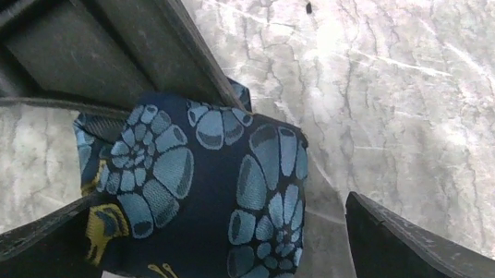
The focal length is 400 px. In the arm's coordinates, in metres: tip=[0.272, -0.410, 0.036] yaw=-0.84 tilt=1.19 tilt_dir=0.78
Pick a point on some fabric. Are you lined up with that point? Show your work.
Fabric: at (197, 176)
Going straight down, the gripper lands at: (230, 200)
Offset right in the image ~ -0.004 m
Offset up in the image ~ 0.000 m
Image right, in the arm's axes = (cos(yaw), sin(yaw)) = (cos(-0.84), sin(-0.84)) = (0.667, -0.745)
Image up, in the arm's axes = (-sin(yaw), cos(yaw)) = (0.745, 0.667)
Move = offset right * image right + offset up * image up = -0.004 * (0.667, -0.745) + 0.000 * (0.745, 0.667) = (-0.003, 0.003) m
Goal = tip + move = (0.272, -0.410) + (-0.003, 0.003) = (0.269, -0.407) m
Distance to move = sqrt((-0.003)**2 + 0.003**2) = 0.004 m
Lined up (within 0.02 m)? 0.004 < 0.02, so yes
